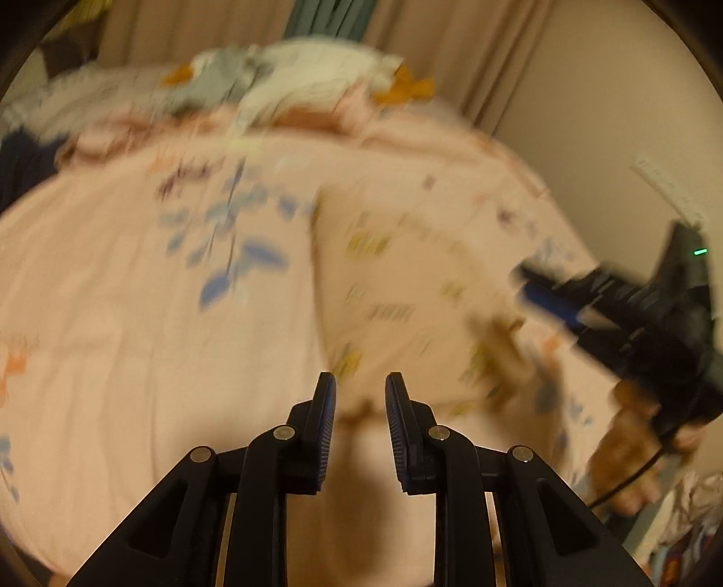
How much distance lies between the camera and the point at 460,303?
0.251 metres

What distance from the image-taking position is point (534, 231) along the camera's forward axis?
20.95 inches

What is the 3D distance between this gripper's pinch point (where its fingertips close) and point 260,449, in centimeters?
7.1

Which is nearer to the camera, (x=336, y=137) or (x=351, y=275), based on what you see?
(x=351, y=275)

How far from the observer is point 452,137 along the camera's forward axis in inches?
24.69

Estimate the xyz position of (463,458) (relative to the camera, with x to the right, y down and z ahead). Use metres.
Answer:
(0.028, 0.041, 0.065)

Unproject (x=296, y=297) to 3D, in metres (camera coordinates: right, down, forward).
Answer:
(-0.055, -0.010, 0.234)

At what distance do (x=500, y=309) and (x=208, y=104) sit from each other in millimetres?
652

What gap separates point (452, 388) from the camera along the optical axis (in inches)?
8.14

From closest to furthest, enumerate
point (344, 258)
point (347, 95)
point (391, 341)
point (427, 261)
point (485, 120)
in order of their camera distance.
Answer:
point (391, 341) < point (344, 258) < point (427, 261) < point (347, 95) < point (485, 120)

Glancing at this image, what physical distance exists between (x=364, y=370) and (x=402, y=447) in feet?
0.402

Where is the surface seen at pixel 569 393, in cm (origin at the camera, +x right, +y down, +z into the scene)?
(25.8, 10.4, 26.2)

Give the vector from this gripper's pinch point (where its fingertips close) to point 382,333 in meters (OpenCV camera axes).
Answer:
(0.017, -0.017, 0.085)

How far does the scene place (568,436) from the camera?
22.7cm

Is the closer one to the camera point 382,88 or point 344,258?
point 344,258

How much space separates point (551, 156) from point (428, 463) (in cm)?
154.0

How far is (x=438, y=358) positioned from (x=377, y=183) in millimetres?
329

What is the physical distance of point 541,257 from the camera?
461 mm

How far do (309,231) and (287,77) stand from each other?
1.406 ft

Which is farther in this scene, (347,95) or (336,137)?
(336,137)

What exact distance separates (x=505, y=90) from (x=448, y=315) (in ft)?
5.587

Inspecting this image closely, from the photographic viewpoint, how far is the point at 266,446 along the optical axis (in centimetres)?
6.7

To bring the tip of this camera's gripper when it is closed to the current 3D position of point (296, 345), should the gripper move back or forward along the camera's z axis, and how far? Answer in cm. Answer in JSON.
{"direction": "forward", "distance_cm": 7.5}

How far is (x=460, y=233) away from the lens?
1.308 feet

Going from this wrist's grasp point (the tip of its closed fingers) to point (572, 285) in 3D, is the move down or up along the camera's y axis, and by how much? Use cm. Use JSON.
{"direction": "up", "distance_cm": 5.0}

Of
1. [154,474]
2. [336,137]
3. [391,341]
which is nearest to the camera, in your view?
[154,474]

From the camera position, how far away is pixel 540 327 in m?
0.313
